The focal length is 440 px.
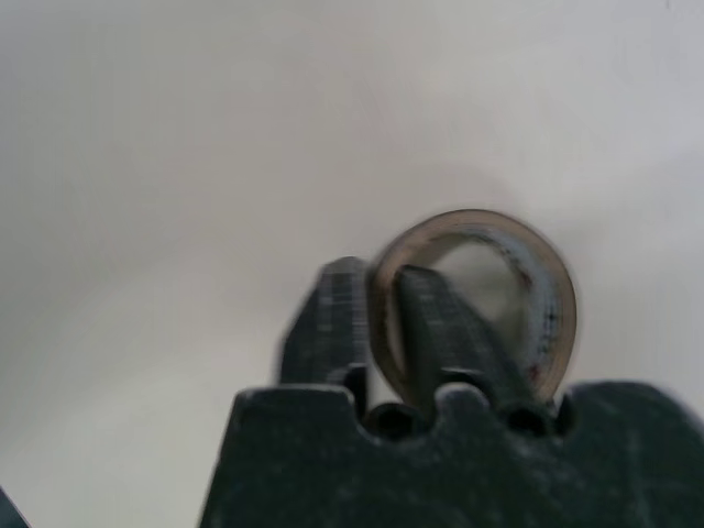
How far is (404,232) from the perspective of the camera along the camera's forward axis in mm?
108

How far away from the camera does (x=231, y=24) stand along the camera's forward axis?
4.26 inches

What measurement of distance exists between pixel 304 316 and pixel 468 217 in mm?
51

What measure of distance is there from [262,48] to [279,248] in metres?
0.050

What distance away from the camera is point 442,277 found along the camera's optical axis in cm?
10.6

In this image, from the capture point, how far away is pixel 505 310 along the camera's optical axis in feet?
0.384

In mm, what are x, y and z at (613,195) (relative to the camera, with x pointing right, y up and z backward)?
(71, 18, -115)

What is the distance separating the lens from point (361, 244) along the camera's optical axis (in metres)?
0.107

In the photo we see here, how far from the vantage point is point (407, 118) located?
11.1cm

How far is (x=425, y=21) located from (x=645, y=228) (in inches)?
3.15

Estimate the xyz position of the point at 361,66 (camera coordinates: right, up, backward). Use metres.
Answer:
(0.004, 0.050, -0.110)

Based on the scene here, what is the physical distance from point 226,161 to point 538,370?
0.312 feet

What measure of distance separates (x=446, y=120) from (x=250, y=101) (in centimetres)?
5.0

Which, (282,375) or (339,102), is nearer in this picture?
(282,375)

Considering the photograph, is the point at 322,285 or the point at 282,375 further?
the point at 322,285

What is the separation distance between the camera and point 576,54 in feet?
0.376

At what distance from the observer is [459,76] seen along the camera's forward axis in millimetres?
112

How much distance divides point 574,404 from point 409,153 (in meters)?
0.071

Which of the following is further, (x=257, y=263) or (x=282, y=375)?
(x=257, y=263)

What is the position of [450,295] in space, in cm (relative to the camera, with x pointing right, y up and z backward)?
(2.2, -0.7, -9.4)

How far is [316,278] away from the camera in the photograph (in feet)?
0.337
